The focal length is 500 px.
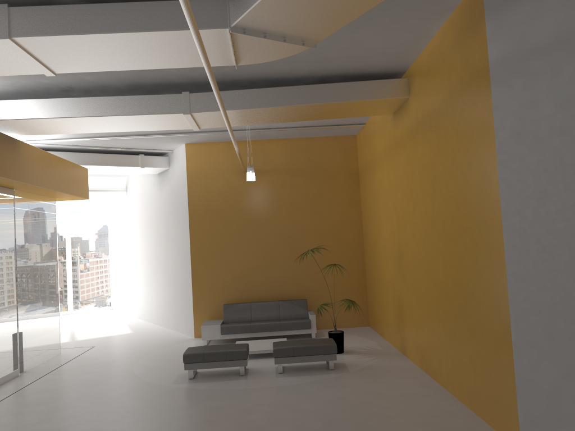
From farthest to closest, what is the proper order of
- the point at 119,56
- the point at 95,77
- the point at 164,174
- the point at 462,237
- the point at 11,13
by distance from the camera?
the point at 164,174 > the point at 95,77 > the point at 462,237 > the point at 119,56 > the point at 11,13

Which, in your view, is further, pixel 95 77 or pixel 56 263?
pixel 56 263

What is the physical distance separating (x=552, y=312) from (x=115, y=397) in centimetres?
573

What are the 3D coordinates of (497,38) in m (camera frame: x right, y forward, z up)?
(1.98, 4.68, 1.67)

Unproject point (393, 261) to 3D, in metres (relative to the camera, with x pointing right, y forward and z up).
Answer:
(1.90, 8.90, -0.82)

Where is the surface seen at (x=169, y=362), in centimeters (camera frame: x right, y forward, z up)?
(-214, 906, -267)

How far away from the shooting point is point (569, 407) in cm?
418

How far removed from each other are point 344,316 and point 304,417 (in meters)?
5.85

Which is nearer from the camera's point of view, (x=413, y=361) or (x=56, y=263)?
(x=413, y=361)

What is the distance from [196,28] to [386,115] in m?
5.49

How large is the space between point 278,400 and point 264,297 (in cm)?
508

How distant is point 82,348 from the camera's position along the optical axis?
10.9 metres

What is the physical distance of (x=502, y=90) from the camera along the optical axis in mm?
4652

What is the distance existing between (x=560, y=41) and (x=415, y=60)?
116 inches

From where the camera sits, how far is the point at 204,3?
4.75 metres

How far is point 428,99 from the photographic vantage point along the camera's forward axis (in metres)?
6.55

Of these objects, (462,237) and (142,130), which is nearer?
(462,237)

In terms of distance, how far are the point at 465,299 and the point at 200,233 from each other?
7126 mm

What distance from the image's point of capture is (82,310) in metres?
17.6

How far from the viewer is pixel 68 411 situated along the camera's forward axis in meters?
6.52

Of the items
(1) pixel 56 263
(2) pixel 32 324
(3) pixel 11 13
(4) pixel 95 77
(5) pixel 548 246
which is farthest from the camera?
(1) pixel 56 263

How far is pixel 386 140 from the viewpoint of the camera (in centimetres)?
893

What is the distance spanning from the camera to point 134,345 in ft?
35.6
